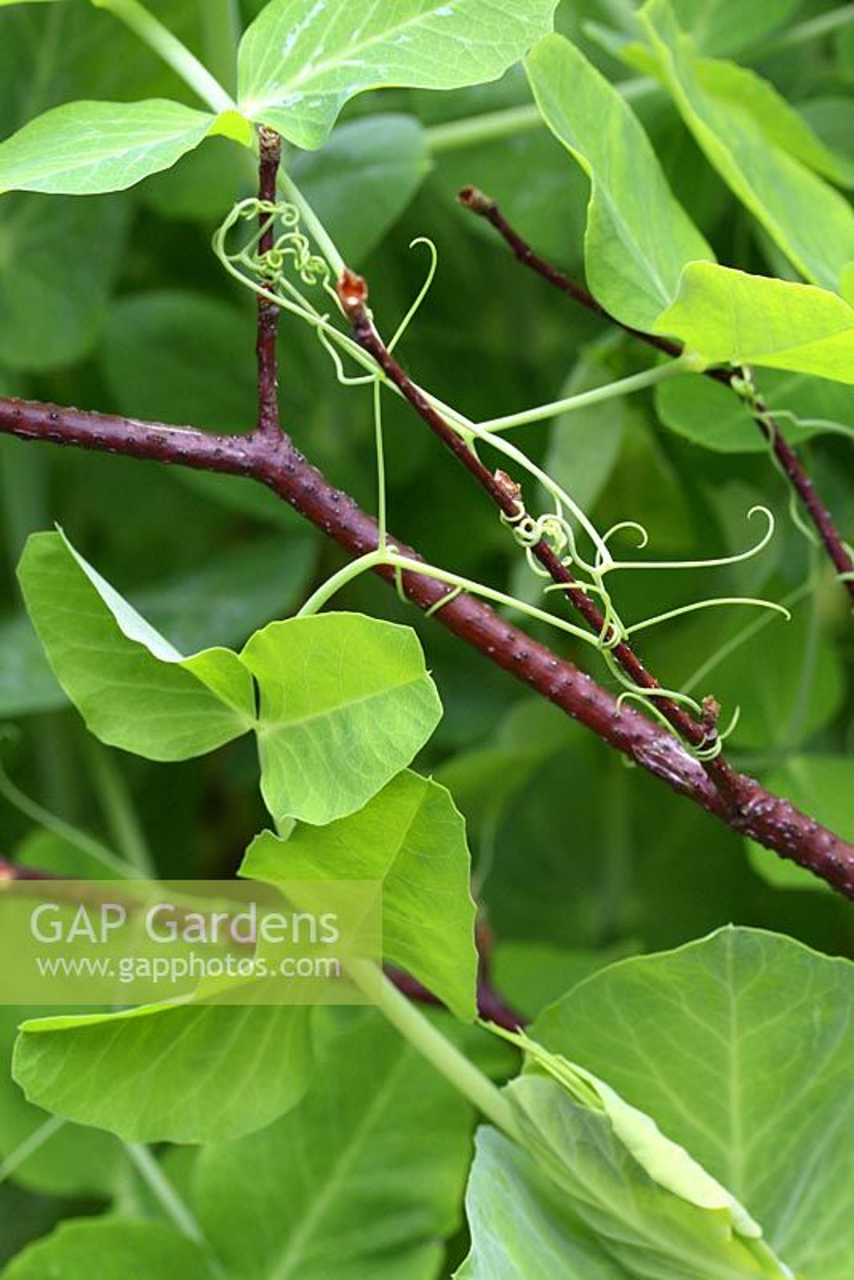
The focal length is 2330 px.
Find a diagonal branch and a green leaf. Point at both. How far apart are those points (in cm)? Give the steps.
Diagonal branch: at (541, 551), depth: about 32.7 cm
Green leaf: at (211, 693), depth: about 34.9 cm
Offset across the image: about 5.2 cm
Depth offset = 34.9 - 32.7 = 2.2 cm
Total distance = sqrt(offset across the image^2 + depth offset^2) = sqrt(5.2^2 + 2.2^2) = 5.6 cm
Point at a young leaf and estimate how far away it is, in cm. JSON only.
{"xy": [170, 1069], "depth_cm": 36.0}
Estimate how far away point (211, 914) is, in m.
0.408
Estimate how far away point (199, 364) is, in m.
0.519
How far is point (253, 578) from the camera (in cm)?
51.9
